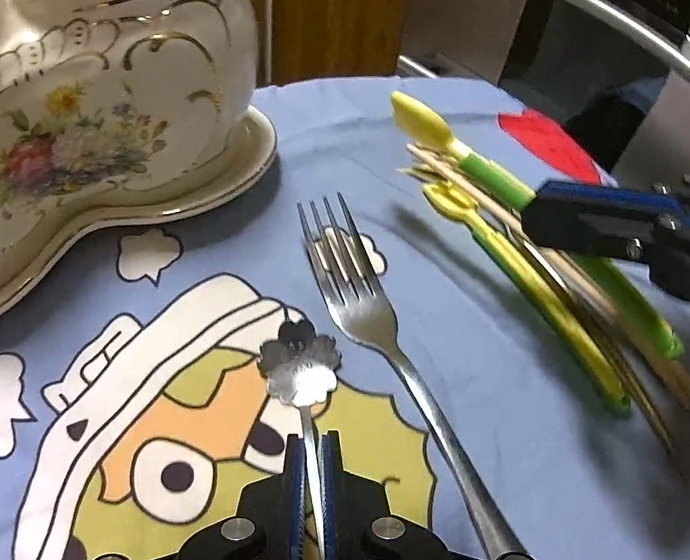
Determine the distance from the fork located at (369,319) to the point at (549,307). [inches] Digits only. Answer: 3.1
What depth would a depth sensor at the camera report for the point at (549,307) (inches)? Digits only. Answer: 6.4
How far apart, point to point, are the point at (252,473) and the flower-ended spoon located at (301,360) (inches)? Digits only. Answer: 1.7
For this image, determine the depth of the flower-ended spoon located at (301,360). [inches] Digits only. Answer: 5.6
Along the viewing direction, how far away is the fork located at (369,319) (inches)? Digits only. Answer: 6.1
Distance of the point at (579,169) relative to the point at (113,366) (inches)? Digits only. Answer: 11.3
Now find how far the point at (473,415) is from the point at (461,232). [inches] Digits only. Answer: 3.5
